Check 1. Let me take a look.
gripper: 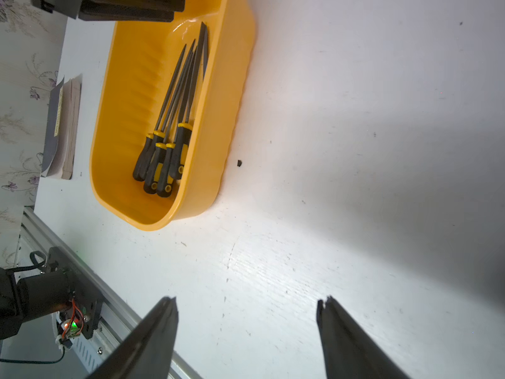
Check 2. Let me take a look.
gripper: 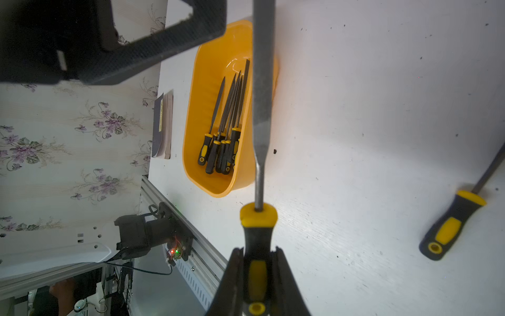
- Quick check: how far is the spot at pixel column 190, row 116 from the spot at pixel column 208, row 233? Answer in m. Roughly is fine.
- 0.23 meters.
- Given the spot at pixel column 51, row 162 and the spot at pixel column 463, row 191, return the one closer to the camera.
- The spot at pixel column 463, row 191.
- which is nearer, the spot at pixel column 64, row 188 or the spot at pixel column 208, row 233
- The spot at pixel column 208, row 233.
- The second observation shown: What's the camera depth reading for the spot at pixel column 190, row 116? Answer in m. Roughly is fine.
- 0.34 meters.
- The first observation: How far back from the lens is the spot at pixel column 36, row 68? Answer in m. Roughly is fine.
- 0.47 meters.
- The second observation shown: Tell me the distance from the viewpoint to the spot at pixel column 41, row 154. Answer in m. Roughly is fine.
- 0.50 meters.
